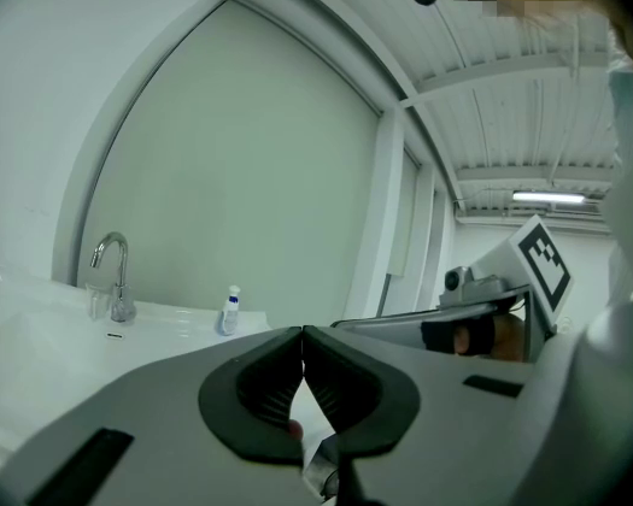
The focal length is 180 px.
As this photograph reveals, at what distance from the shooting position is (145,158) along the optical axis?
1.500 ft

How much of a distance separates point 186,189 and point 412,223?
2260 mm

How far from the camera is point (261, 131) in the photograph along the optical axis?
2.472 ft

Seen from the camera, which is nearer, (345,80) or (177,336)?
(177,336)

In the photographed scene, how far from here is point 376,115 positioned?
141.1 centimetres

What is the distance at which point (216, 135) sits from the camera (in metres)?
0.62

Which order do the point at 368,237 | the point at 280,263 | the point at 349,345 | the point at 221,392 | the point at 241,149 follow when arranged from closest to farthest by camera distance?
the point at 221,392
the point at 349,345
the point at 241,149
the point at 280,263
the point at 368,237

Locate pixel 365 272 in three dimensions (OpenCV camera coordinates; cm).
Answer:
(35.9, 14.5, 130.3)

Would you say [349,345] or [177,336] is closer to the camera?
[349,345]

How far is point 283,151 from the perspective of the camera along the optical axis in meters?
0.85

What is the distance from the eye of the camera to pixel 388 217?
131.6cm

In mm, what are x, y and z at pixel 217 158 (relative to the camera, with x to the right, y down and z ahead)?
(-414, -400, 646)

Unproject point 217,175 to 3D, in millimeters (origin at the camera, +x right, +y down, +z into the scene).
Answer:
(-412, -326, 659)

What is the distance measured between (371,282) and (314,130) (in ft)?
3.50

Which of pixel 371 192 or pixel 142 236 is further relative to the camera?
pixel 371 192

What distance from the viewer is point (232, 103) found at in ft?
2.08

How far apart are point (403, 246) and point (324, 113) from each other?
1.56 meters

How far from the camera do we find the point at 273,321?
934 mm

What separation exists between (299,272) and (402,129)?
5.291 ft

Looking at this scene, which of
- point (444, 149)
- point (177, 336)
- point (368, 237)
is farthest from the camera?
point (444, 149)

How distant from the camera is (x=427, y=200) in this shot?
2.01 metres

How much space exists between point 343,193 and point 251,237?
2.290ft

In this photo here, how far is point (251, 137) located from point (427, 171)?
7.391 ft
